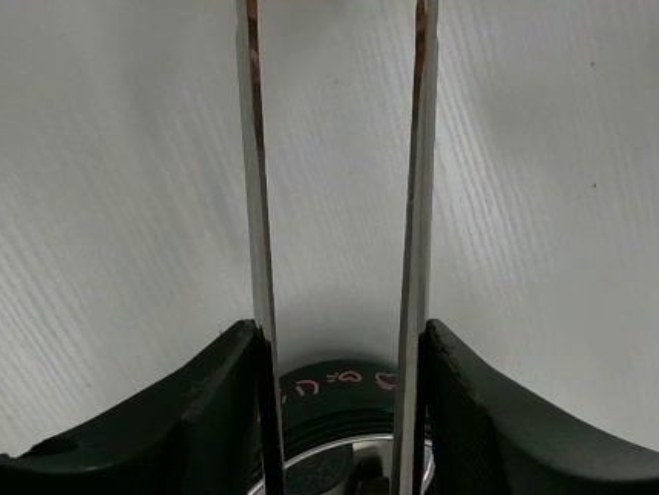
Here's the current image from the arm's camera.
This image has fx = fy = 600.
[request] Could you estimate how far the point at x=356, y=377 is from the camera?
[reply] 25.4 cm or so.
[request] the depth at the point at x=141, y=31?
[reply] That's 22.4 cm.
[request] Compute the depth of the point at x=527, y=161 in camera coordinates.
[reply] 26.6 cm.
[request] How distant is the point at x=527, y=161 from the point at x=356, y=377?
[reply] It comes to 12.2 cm.
